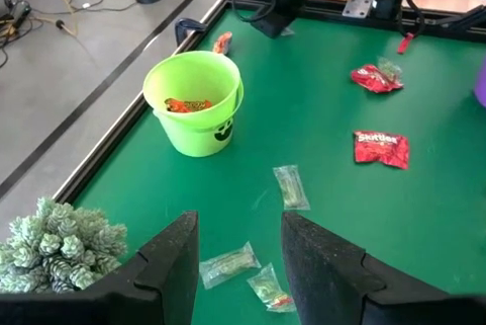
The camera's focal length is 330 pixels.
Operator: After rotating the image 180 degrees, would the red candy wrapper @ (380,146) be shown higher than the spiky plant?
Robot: no
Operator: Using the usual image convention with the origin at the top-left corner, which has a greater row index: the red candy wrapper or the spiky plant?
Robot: the spiky plant
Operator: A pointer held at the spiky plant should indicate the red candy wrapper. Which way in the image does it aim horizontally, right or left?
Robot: right
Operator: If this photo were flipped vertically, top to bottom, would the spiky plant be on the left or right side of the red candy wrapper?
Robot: left
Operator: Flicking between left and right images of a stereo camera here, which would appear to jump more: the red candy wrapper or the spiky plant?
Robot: the spiky plant
